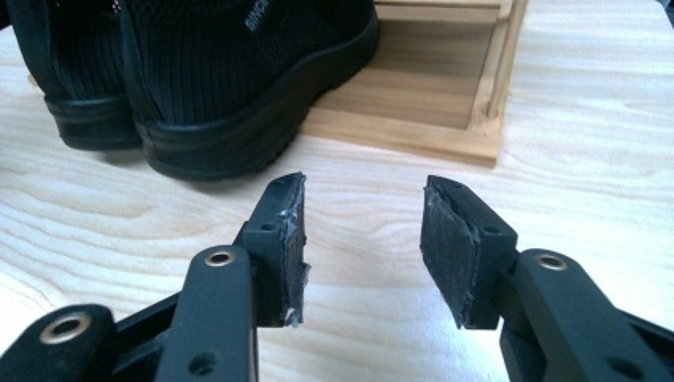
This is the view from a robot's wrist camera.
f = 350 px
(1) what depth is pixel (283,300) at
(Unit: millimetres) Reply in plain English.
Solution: From the viewpoint of this photo, pixel (283,300) is 81 millimetres away.
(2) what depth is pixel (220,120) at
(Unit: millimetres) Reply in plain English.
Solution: From the viewpoint of this photo, pixel (220,120) is 190 millimetres away.
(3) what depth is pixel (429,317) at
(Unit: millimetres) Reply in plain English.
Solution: From the viewpoint of this photo, pixel (429,317) is 155 millimetres away.
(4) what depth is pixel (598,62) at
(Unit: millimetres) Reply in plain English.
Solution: From the viewpoint of this photo, pixel (598,62) is 256 millimetres away.
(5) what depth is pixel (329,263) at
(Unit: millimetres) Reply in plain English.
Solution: From the viewpoint of this photo, pixel (329,263) is 180 millimetres away.
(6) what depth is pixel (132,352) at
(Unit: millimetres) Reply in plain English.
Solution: From the viewpoint of this photo, pixel (132,352) is 62 millimetres away.
